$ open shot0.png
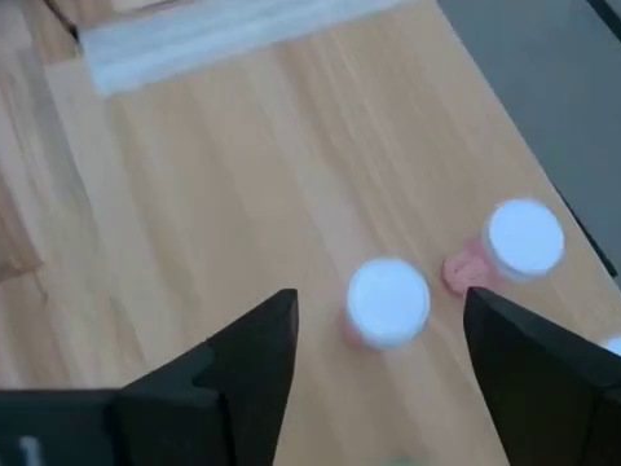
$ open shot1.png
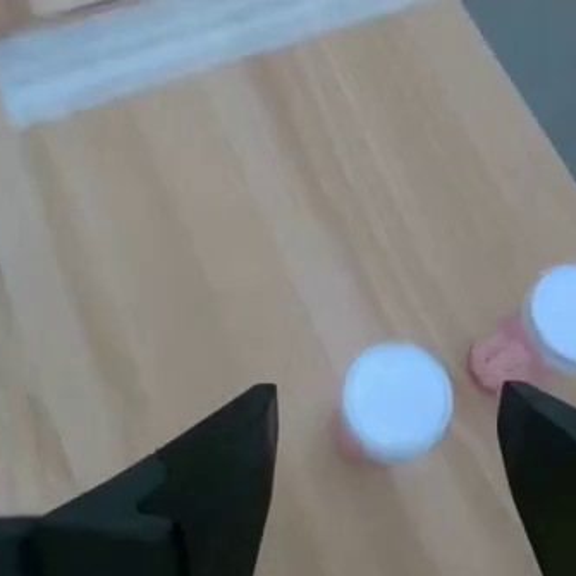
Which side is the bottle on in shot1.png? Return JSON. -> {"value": "right"}
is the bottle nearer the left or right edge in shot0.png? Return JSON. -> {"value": "right"}
